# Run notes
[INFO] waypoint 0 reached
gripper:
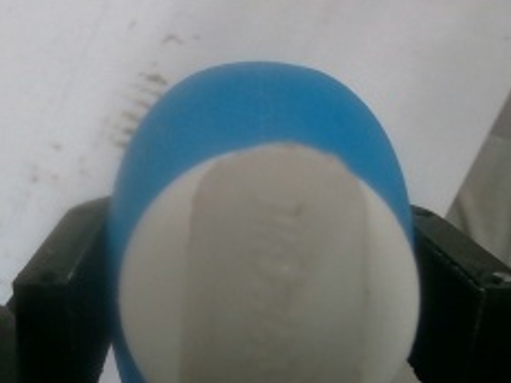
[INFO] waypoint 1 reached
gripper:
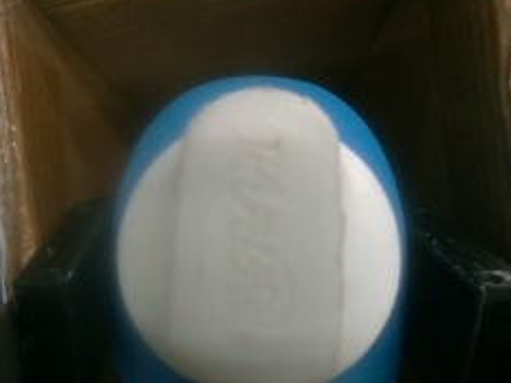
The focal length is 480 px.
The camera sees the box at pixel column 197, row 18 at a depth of 10.5 centimetres.
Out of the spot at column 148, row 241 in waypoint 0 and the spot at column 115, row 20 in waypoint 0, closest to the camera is the spot at column 148, row 241 in waypoint 0.
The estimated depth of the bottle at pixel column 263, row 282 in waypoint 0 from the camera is 6.5 centimetres.
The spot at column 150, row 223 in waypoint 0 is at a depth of 6.6 centimetres.
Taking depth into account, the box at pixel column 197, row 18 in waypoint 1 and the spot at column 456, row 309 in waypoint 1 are 7.6 centimetres apart.
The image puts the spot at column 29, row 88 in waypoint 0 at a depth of 36.7 centimetres.
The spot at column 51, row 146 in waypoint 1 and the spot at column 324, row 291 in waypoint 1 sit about 7.2 centimetres from each other.
